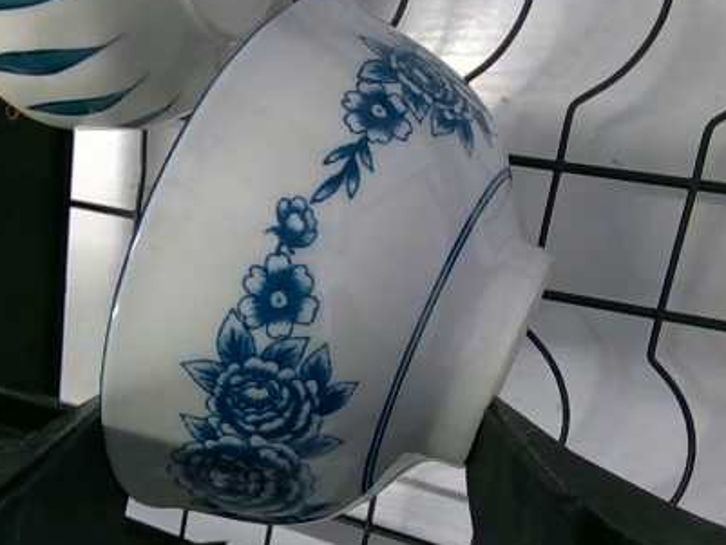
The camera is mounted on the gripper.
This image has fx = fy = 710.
lens-to-pixel [636, 319] distance (mm) = 216
pixel [679, 384] depth (from camera) (mm) = 213
pixel [102, 55] camera distance (mm) = 169
distance pixel [111, 234] to pixel [636, 319] (mm) = 196
pixel [679, 384] ↔ pixel [102, 55] distance (mm) = 183
larger camera distance pixel [574, 437] or pixel [111, 234] = pixel [111, 234]
pixel [493, 95] z-depth (mm) = 220
pixel [419, 531] depth estimate (mm) = 246
